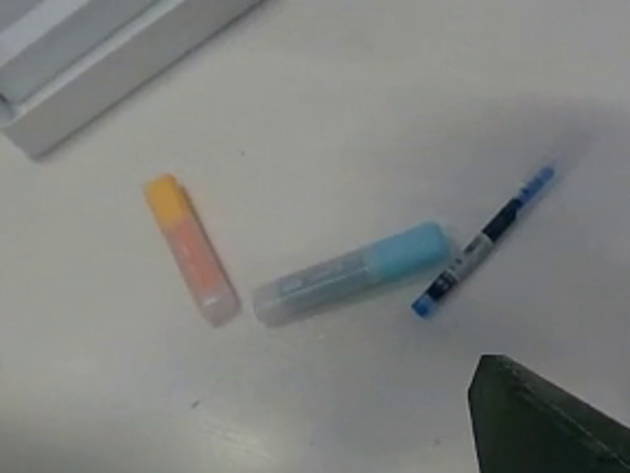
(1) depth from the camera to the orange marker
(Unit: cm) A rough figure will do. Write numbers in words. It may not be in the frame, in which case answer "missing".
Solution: Fifty-five centimetres
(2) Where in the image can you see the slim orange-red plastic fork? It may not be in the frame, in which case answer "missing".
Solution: missing
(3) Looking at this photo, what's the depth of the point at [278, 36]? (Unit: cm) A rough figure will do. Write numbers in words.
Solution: Sixty-three centimetres
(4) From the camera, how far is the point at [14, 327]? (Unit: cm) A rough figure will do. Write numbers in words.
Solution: Fifty-eight centimetres
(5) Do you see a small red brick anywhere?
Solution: Nope
